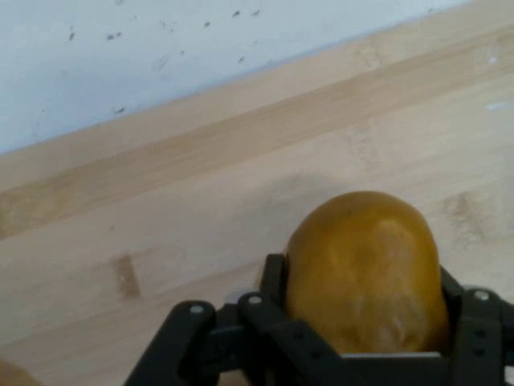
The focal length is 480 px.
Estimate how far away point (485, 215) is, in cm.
21.8
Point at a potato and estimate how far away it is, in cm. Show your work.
Location: (366, 268)
Edges: (284, 272), (440, 272)
Size in the image = 440 - 284 = 156 px
Physical size ≈ 4.9 cm
Distance = focal length × physical size / size in the image = 480 × 4.9 / 156 = 15.1 cm
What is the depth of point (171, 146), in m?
0.241
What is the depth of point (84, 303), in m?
0.219
